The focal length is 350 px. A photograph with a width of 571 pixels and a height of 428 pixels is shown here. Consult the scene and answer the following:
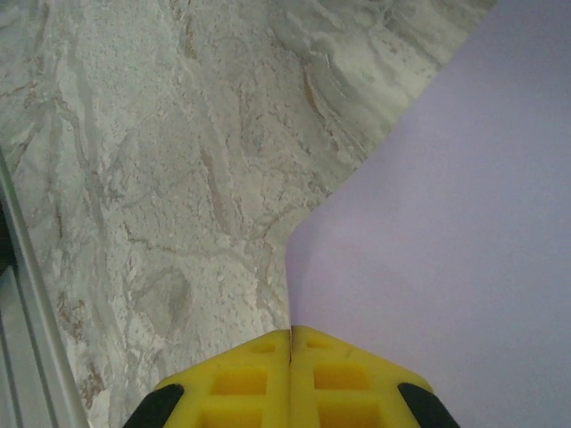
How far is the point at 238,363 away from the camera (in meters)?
0.072

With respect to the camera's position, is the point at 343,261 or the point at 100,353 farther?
the point at 100,353

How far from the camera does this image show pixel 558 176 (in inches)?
3.52

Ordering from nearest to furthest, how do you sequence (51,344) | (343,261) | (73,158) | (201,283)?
1. (343,261)
2. (201,283)
3. (51,344)
4. (73,158)

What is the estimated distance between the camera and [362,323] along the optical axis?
0.107m

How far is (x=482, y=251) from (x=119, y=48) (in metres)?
0.253

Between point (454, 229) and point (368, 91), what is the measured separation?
0.191ft

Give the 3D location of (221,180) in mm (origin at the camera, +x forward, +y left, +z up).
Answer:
(154, 29, 15)

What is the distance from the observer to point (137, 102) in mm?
207

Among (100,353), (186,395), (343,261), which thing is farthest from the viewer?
(100,353)

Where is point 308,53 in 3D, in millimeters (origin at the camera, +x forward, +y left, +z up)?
(145, -9, 67)

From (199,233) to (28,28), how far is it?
36.2 centimetres

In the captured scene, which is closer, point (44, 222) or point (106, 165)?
point (106, 165)

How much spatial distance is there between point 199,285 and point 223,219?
2.9cm

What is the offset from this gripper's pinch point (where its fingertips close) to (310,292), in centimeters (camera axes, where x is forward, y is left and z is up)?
(2.4, -0.7, 0.9)

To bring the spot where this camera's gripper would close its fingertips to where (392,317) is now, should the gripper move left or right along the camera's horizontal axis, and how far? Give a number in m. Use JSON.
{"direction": "right", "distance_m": 0.030}

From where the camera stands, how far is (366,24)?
5.23 inches

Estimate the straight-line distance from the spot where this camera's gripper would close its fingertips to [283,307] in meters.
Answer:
0.030

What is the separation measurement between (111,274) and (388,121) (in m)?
0.154

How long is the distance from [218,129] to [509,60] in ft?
0.381

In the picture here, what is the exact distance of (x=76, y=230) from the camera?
21.1 centimetres

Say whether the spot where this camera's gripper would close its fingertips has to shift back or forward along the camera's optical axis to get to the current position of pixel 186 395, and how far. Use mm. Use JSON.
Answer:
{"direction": "back", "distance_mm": 33}

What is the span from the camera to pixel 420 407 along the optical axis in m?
0.056

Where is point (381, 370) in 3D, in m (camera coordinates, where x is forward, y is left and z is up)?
(0.068, -0.018, -0.030)

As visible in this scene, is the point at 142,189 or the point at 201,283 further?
the point at 142,189

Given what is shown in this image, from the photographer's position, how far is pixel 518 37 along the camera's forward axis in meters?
0.102

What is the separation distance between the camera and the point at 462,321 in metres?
0.093
